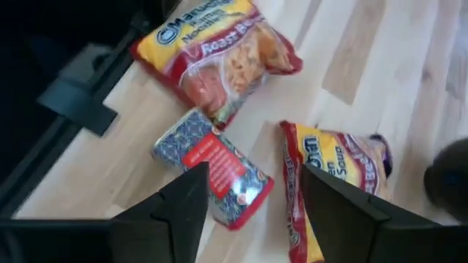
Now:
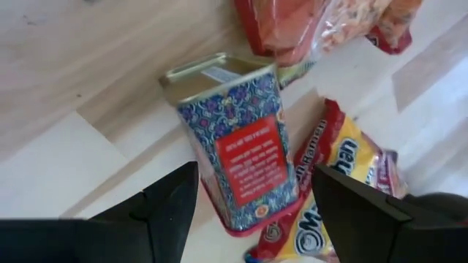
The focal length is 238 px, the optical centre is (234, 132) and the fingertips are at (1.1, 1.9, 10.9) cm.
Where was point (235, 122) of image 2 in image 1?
[188, 145]
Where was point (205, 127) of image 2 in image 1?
[171, 154]
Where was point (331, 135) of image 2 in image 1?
[294, 141]
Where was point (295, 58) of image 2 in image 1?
[221, 103]
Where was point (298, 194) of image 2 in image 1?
[266, 178]
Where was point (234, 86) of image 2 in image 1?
[178, 126]
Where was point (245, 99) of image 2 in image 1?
[188, 130]
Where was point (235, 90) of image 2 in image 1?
[180, 128]
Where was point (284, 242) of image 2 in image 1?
[305, 243]
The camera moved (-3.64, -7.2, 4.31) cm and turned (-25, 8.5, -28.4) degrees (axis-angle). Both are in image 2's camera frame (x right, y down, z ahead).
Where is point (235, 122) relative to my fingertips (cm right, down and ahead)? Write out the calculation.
Match in image 1: (188, 145)
Lens distortion: small
With the camera's turn undone = (188, 145) rotated by (25, -8.5, 28.4) degrees = (172, 1)
Shift in y = 1 - 122 = -121 px
Pixels from centre = 1 - 132 = -131 px
Depth = (focal length × move down - pixels from centre × move ahead) / shift = (238 × (-7.2) - (-131) × 4.31) / (-121) = (-1713.6 - (-564.61)) / (-121) = -1148.99 / (-121) = 9.5 cm
Right of the camera = (x - centre x) × depth / focal length = (235 - 234) × 9.5 / 238 = 0.0 cm
Down from the camera = (y - centre y) × depth / focal length = (122 - 132) × 9.5 / 238 = -0.4 cm
From the fingertips = (right, down, depth) - fingertips = (0.0, -0.4, 9.5) - (1.1, 1.9, 10.9) = (-1.1, -2.3, -1.4) cm
Between the fingers? no
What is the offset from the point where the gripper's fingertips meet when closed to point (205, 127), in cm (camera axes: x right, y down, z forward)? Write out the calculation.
Match in image 1: (171, 154)
Lens distortion: small
With the camera's turn undone = (171, 154) rotated by (25, -8.5, 28.4) degrees = (149, 1)
Shift in y = 1 - 127 = -126 px
Pixels from centre = 1 - 132 = -131 px
Depth = (focal length × move down - pixels from centre × move ahead) / shift = (238 × (-7.2) - (-131) × 4.31) / (-126) = (-1713.6 - (-564.61)) / (-126) = -1148.99 / (-126) = 9.1 cm
Right of the camera = (x - centre x) × depth / focal length = (205 - 234) × 9.1 / 238 = -1.1 cm
Down from the camera = (y - centre y) × depth / focal length = (127 - 132) × 9.1 / 238 = -0.2 cm
From the fingertips = (right, down, depth) - fingertips = (-1.1, -0.2, 9.1) - (1.1, 1.9, 10.9) = (-2.2, -2.1, -1.8) cm
Between the fingers? no
